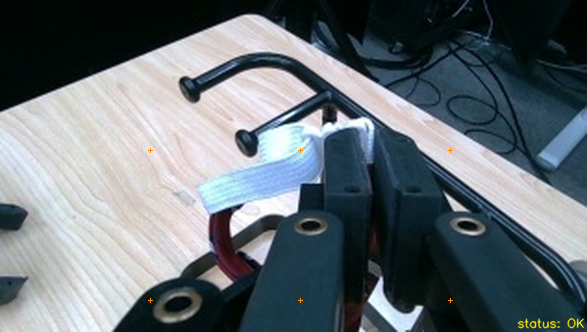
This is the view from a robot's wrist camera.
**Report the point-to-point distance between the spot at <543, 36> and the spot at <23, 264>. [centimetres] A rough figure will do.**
152 cm

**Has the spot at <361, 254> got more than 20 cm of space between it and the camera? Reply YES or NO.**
NO

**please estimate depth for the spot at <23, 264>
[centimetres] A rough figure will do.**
34 cm

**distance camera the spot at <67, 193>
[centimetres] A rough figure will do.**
39 cm

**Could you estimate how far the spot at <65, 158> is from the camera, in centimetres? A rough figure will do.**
42 cm

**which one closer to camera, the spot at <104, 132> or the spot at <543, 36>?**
The spot at <104, 132>

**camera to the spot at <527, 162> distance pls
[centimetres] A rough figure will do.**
128 cm

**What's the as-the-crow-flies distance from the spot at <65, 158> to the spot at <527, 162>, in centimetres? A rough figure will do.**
133 cm

